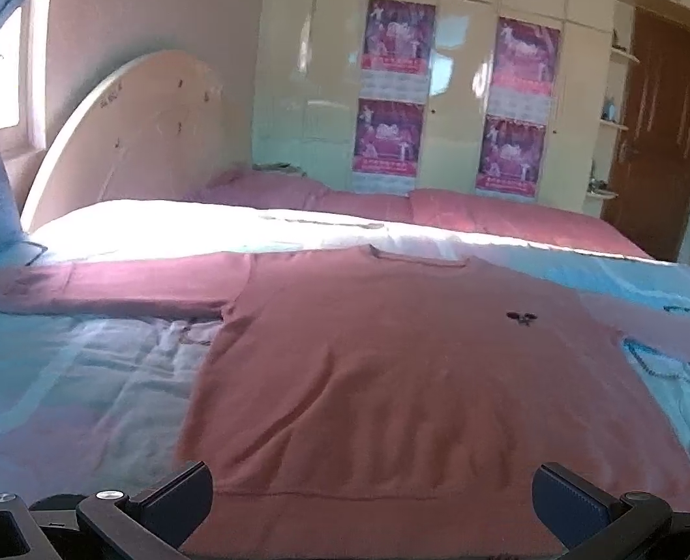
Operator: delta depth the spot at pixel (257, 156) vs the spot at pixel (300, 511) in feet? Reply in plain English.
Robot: Roughly 8.8 ft farther from the camera.
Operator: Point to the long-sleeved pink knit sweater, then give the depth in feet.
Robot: (414, 381), 1.6 ft
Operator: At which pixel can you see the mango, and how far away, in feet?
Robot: I don't see any mango in this image.
